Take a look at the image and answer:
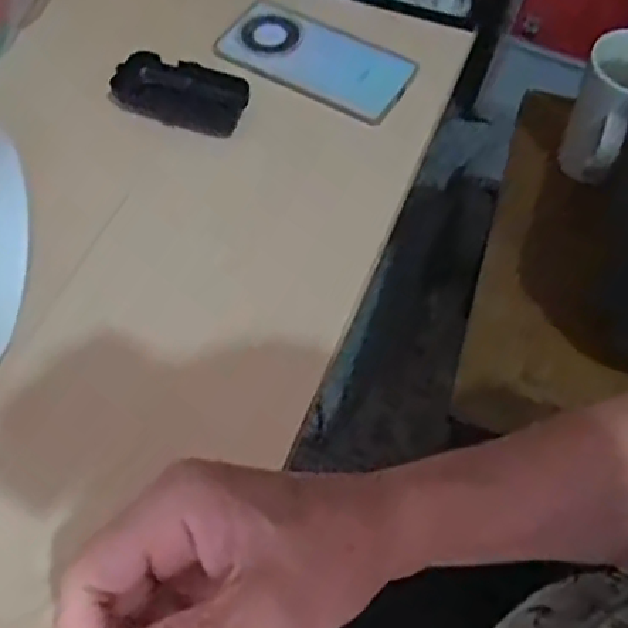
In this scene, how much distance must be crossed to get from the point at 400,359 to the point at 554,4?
0.588 metres

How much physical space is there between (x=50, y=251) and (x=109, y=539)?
13.27 inches

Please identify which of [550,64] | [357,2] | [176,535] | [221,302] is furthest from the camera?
[550,64]

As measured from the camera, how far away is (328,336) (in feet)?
1.794

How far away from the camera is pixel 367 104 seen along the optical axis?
2.113ft

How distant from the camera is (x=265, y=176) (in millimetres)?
618

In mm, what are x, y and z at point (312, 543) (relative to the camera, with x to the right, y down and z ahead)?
(-1, 79, 279)

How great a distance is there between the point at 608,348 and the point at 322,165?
31.6cm

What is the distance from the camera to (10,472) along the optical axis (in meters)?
0.485

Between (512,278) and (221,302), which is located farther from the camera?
(512,278)

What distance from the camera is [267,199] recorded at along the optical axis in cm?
60.9

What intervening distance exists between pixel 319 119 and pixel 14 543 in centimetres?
38.7

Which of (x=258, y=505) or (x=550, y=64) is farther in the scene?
(x=550, y=64)

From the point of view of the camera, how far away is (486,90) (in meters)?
1.319

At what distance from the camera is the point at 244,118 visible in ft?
2.051

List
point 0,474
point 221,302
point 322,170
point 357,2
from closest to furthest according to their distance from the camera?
point 0,474 < point 221,302 < point 322,170 < point 357,2

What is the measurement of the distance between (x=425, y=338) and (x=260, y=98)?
1.992 feet

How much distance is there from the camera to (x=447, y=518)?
0.316 metres

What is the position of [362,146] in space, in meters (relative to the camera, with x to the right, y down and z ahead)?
(0.039, -0.134, 0.636)

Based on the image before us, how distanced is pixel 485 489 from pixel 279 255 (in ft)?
1.017

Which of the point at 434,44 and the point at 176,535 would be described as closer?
the point at 176,535

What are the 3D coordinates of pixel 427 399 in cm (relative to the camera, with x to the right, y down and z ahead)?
(16.7, 12.5, 119.2)

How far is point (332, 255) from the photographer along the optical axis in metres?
0.591
